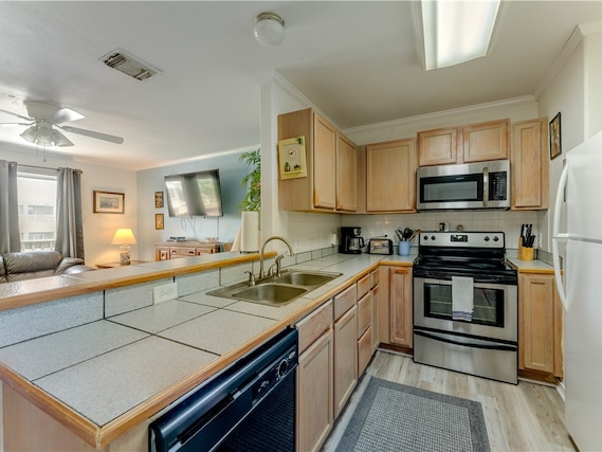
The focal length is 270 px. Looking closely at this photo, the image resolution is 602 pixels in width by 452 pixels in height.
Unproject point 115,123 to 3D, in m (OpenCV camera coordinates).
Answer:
(-2.18, -1.21, 3.21)

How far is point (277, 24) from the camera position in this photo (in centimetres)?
152

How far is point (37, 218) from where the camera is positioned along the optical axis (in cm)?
434

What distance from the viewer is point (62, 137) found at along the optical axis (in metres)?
2.93

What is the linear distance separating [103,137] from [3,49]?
1.21 metres

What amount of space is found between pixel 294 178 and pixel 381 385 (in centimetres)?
177

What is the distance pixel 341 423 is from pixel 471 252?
79.4 inches

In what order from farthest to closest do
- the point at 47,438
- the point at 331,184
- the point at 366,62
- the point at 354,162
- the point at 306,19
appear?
the point at 354,162 → the point at 331,184 → the point at 366,62 → the point at 306,19 → the point at 47,438

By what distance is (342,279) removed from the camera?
180 cm

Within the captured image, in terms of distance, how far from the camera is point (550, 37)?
1733mm

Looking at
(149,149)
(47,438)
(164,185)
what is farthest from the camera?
(164,185)

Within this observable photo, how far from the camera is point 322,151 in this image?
225 centimetres

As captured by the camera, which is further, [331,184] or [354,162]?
[354,162]

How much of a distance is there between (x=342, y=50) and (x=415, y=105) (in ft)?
4.08

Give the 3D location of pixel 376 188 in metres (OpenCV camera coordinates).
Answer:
(0.84, -0.42, 2.99)

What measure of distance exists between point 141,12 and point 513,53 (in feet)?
8.04

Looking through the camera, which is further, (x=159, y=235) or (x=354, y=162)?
(x=159, y=235)

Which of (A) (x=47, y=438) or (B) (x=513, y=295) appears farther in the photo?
(B) (x=513, y=295)

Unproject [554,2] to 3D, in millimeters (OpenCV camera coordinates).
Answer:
(1414, -1242, 1467)

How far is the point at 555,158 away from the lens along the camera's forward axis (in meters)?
2.10

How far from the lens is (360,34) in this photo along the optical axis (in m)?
1.70

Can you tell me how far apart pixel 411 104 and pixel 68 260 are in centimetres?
487

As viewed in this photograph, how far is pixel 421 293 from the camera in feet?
7.78
